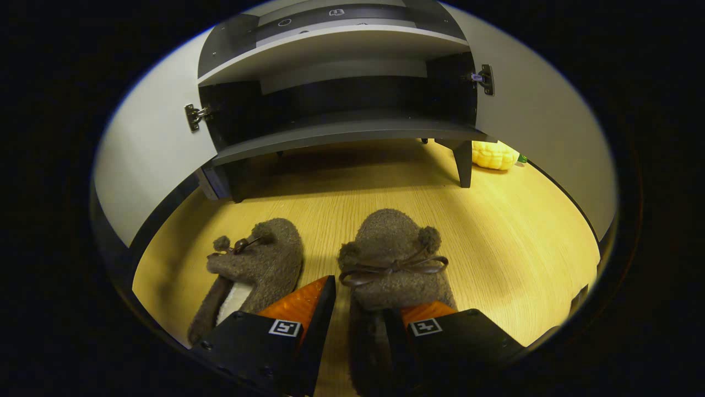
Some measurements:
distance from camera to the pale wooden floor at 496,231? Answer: 19.6 centimetres
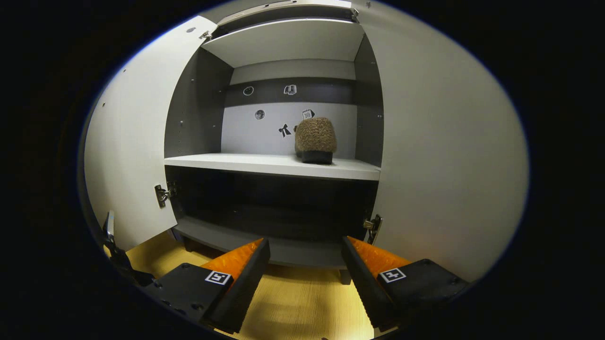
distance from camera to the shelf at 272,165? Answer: 22.7 centimetres
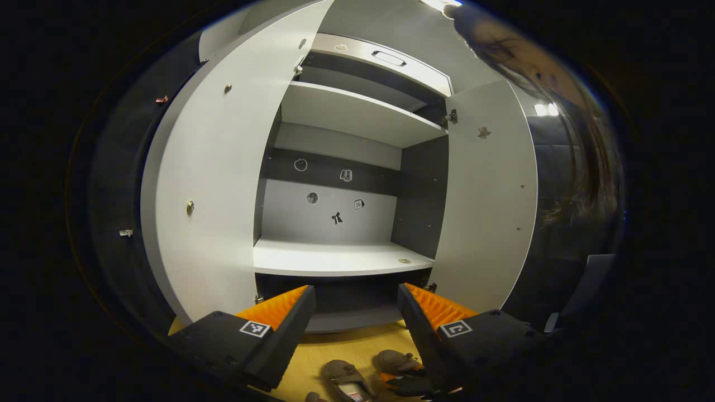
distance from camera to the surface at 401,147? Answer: 70.7 centimetres
